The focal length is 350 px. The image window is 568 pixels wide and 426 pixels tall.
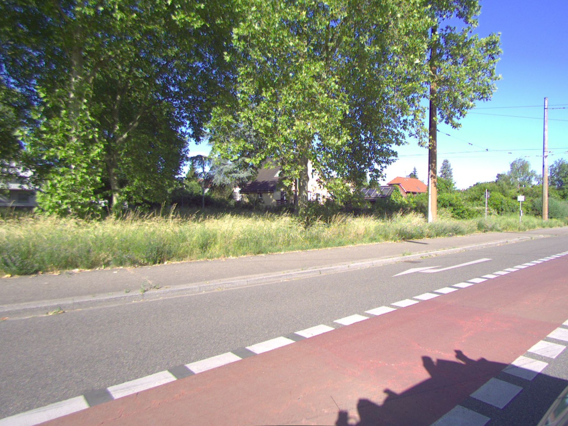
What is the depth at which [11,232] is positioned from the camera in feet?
25.1

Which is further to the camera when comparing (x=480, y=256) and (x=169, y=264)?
(x=480, y=256)

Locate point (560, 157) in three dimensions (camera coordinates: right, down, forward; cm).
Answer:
(4258, -815, 5245)

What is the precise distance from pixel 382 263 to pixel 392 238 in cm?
469

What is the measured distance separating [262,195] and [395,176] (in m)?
42.6

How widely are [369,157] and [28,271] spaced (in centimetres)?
1449

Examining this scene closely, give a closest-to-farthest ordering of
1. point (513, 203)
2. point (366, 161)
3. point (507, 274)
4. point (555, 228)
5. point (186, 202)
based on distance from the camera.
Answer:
point (507, 274)
point (366, 161)
point (555, 228)
point (513, 203)
point (186, 202)

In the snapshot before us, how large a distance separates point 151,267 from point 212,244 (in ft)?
6.89

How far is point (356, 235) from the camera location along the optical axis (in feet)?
42.5

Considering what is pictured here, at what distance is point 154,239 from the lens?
840 cm

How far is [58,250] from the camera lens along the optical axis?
7578mm

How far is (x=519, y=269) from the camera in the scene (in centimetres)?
843

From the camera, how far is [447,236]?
53.3 ft

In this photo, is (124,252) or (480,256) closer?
(124,252)

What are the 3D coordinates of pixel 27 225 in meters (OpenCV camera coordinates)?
(-5.69, 0.27, 8.07)

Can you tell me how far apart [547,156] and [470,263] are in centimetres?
2610

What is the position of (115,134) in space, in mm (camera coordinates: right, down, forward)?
(-9168, -4135, 19596)

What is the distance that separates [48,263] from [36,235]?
1.35 meters

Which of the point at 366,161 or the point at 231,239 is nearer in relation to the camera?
the point at 231,239

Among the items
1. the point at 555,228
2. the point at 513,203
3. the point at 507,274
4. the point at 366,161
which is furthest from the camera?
the point at 513,203

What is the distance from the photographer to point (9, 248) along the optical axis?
7.27m

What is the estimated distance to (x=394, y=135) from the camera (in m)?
16.9

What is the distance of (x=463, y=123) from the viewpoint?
14.8 m
